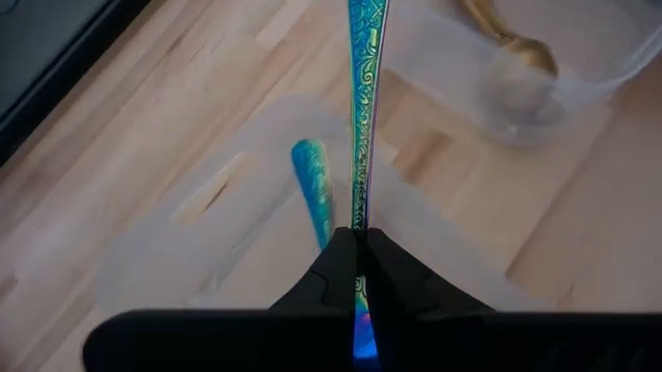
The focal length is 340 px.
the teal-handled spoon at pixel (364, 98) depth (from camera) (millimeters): 104
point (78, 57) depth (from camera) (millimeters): 303
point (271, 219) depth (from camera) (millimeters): 221
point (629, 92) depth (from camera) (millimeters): 201
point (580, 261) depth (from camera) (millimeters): 179
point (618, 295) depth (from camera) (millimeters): 172
